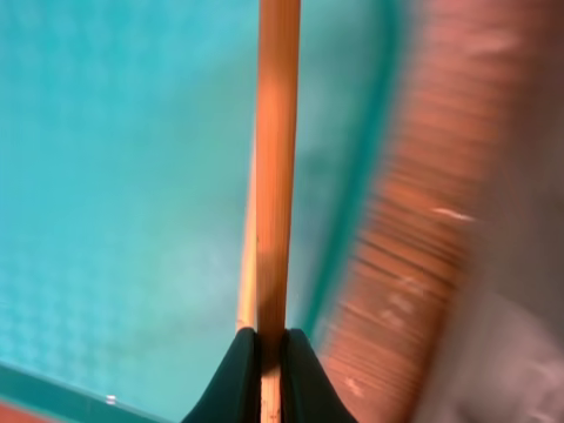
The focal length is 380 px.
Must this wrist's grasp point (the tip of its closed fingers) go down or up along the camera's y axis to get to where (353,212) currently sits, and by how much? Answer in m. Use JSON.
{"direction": "up", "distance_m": 0.034}

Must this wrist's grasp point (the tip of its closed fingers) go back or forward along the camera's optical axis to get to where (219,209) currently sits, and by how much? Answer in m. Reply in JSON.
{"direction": "forward", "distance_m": 0.098}

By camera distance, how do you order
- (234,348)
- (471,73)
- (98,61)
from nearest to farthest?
1. (234,348)
2. (471,73)
3. (98,61)

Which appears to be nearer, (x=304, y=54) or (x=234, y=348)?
(x=234, y=348)

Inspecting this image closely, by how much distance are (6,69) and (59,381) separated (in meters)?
0.201

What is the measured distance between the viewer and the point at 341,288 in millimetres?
199

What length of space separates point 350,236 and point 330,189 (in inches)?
1.02

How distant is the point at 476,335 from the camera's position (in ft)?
0.638

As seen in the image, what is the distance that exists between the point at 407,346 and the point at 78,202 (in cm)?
19.3

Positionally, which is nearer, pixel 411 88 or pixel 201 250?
pixel 411 88

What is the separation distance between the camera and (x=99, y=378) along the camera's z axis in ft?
0.810

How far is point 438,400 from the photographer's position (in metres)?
0.209

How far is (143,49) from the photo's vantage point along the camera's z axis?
0.564 ft

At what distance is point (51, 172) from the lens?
7.88 inches

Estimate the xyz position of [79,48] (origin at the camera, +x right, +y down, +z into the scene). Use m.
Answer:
(-0.096, -0.077, 0.176)

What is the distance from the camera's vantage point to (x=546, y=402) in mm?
201

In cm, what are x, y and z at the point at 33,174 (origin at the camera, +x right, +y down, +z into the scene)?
(-13.6, -2.0, 20.2)

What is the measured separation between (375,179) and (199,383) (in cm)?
16.3

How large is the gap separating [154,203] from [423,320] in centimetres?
15.1

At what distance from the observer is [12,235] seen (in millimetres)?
218

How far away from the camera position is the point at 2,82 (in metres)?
0.187

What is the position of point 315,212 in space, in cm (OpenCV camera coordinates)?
(1.6, 0.0, 18.6)

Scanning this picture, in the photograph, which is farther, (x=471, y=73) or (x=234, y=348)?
(x=471, y=73)

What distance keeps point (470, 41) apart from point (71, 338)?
27.2cm

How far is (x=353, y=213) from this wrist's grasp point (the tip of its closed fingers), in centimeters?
10.2

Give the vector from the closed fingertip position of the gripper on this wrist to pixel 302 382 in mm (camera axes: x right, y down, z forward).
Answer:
(7, -5, -29)

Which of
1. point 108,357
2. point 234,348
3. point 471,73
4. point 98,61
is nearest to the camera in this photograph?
point 234,348
